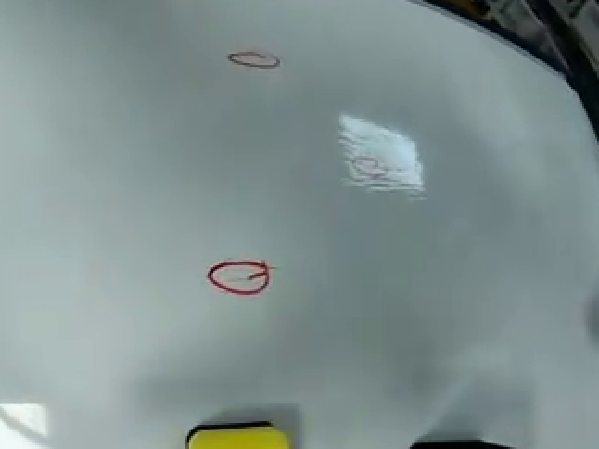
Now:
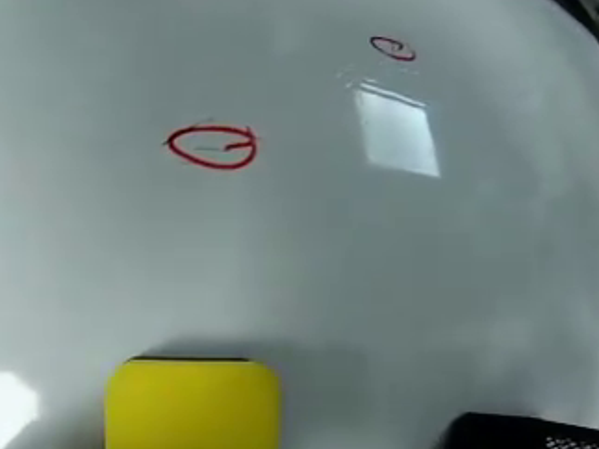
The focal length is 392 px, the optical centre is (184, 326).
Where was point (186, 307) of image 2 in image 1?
[228, 391]
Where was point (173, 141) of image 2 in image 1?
[211, 275]
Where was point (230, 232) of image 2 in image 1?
[254, 339]
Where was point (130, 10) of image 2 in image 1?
[166, 147]
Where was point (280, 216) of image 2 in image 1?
[287, 324]
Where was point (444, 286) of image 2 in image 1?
[401, 357]
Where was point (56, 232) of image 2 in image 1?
[136, 344]
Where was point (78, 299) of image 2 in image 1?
[157, 390]
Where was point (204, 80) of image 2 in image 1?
[230, 219]
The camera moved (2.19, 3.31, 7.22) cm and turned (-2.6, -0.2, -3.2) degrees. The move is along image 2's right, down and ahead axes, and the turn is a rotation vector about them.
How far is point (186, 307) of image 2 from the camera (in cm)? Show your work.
In image 1: (228, 391)
Lens distortion: small
Without the rotation = (228, 391) rotated by (2.6, 0.2, 3.2) degrees = (226, 375)
Shift in y = 375 − 307 = 68 px
Pixels from centre = 375 − 326 = 49 px
Depth = (focal length × move down − pixels from centre × move ahead) / shift = (392 × 3.31 − 49 × 7.22) / 68 = (1297.52 − 353.78) / 68 = 943.74 / 68 = 13.9 cm
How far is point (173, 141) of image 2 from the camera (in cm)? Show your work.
In image 1: (211, 275)
Lens distortion: too large to triangulate
Estimated depth ≈ 13.7 cm
